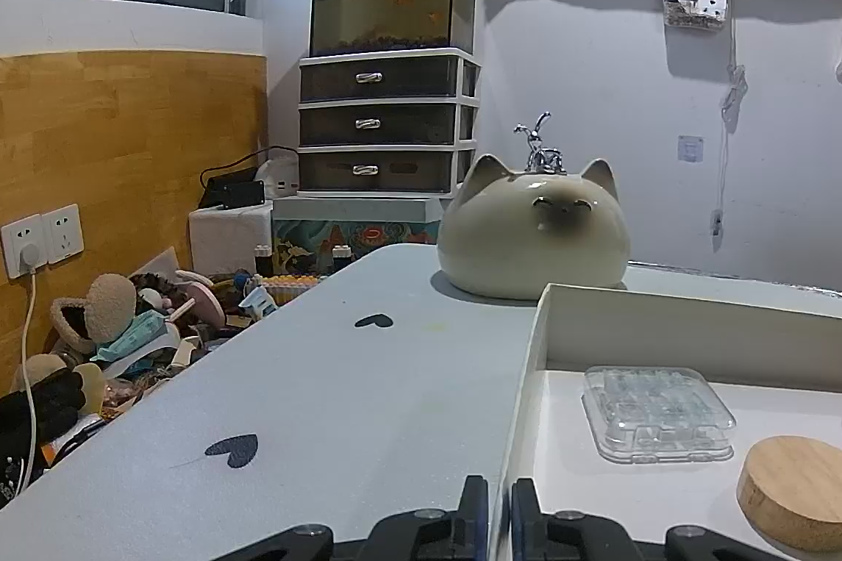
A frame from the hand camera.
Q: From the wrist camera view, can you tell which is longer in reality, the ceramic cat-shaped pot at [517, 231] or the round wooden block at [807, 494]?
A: the ceramic cat-shaped pot
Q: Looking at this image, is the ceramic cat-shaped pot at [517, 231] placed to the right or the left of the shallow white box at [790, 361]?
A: left
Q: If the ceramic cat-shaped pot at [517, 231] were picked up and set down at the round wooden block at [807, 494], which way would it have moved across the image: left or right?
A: right
